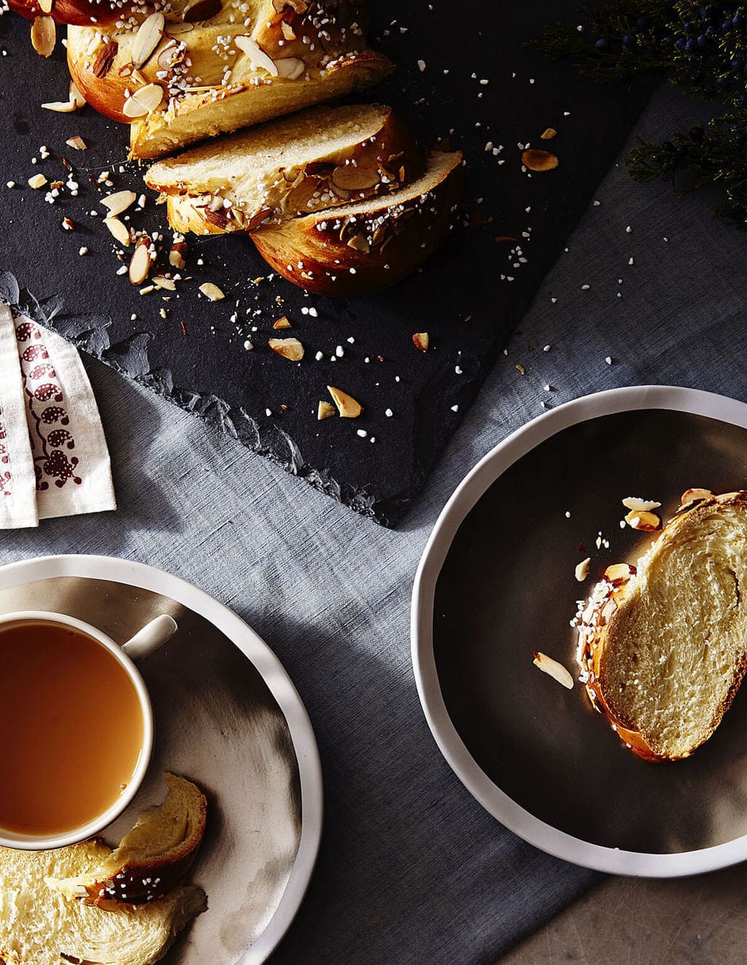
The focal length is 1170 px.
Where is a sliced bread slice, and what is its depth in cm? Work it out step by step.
Position in the image: (288, 168)
Edge pixels: (153, 189), (416, 141)
Size in the image = sqrt((416 - 153)**2 + (189 - 141)**2) = 267 px
True size ~ 11.0 cm
Depth = focal length * true size / size in the image = 1170 * 11.0 / 267 = 48.2 cm
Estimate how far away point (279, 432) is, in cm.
51.6
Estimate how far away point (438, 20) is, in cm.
51.5
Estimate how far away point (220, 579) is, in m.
0.515
